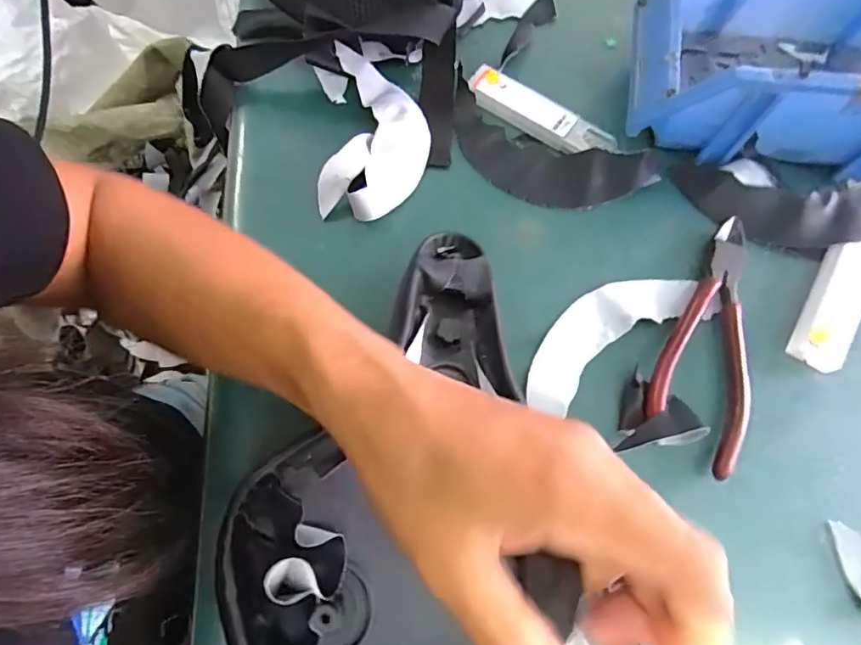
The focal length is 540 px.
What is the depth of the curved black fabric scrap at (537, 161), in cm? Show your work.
Opposite edges: (454, 99), (661, 179)
Real size parallel to the image plane ≈ 15.0 cm
Apparent size = √((661 − 454)² + (179 − 99)²) = 222 px
Depth = focal length × real size / apparent size = 540 × 15.0 / 222 = 36.5 cm
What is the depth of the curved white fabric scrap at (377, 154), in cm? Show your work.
Opposite edges: (347, 45), (324, 220)
Real size parallel to the image plane ≈ 12.0 cm
Apparent size = √((347 − 324)² + (220 − 45)²) = 177 px
Depth = focal length × real size / apparent size = 540 × 12.0 / 177 = 36.6 cm
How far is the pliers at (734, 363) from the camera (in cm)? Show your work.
Opposite edges: (723, 223), (721, 481)
Real size parallel to the image plane ≈ 15.2 cm
Apparent size = √((723 − 721)² + (481 − 223)²) = 258 px
Depth = focal length × real size / apparent size = 540 × 15.2 / 258 = 31.8 cm
